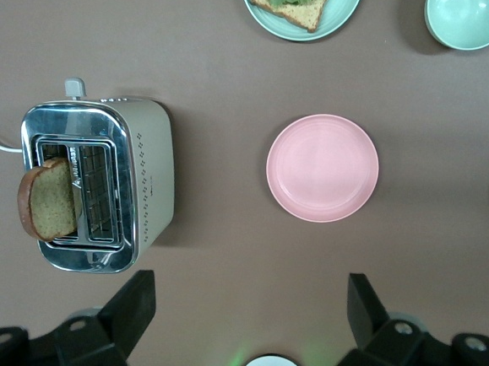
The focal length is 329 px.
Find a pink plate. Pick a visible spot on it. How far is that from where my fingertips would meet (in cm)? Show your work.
Where the fingertips would meet: at (252, 291), depth ≈ 16.4 cm
Pink plate: at (322, 168), depth ≈ 60.3 cm
Ahead = object depth - fingertip depth = 60.3 - 16.4 = 43.9 cm
Right of the fingertips ≈ 10.2 cm
Down from the fingertips ≈ -6.0 cm
Total distance = √(ahead² + right² + down²) = √(43.9² + 10.2² + (-6.0)²) = 45.5 cm
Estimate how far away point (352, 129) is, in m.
0.580
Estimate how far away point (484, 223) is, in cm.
61.0
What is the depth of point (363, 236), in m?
0.629
